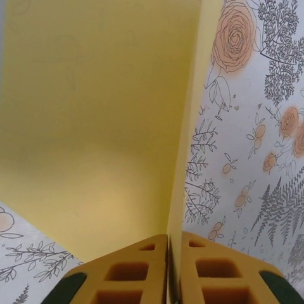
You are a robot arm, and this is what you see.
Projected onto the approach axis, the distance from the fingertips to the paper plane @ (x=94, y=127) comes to 4 cm.
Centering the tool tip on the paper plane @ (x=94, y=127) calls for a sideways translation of 4 cm left.
